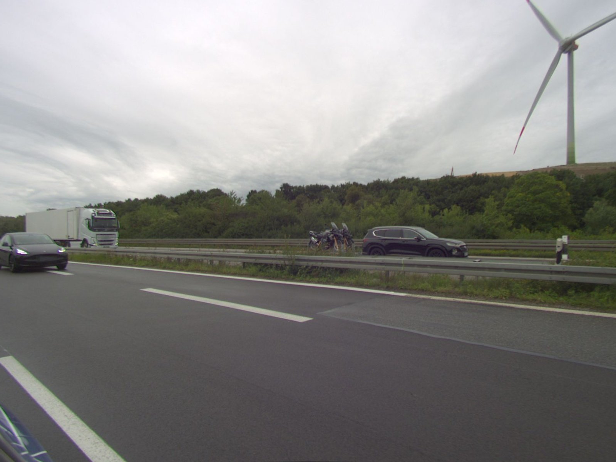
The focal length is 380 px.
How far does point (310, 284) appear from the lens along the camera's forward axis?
10.7m

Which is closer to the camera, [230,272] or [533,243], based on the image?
[230,272]

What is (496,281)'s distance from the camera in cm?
900

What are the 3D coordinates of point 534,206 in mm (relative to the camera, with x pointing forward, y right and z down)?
(55530, 33014, -3522)

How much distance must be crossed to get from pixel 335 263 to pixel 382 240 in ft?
23.0

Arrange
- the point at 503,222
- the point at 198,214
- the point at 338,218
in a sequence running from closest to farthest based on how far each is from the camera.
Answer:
1. the point at 503,222
2. the point at 338,218
3. the point at 198,214

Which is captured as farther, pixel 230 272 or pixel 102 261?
pixel 102 261

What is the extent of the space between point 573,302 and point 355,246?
6120 millimetres

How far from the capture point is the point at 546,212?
53.5 metres

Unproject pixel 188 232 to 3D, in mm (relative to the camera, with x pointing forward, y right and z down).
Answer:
(44804, -13960, 138)

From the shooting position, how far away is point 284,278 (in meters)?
11.9

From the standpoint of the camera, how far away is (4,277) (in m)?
14.5

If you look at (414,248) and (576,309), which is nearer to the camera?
(576,309)

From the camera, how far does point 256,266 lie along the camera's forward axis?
13.3 meters

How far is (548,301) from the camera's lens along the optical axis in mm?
7426

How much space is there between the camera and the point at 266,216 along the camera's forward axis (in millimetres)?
39910

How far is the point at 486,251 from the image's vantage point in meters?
21.8

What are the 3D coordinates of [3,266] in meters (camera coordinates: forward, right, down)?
(17.06, -13.41, 1.50)

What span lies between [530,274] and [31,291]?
12.4m

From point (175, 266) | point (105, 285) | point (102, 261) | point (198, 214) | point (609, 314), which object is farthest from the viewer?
point (198, 214)

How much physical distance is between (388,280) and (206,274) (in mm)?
7069

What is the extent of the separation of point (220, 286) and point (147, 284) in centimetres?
267

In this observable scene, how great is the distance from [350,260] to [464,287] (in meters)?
3.07
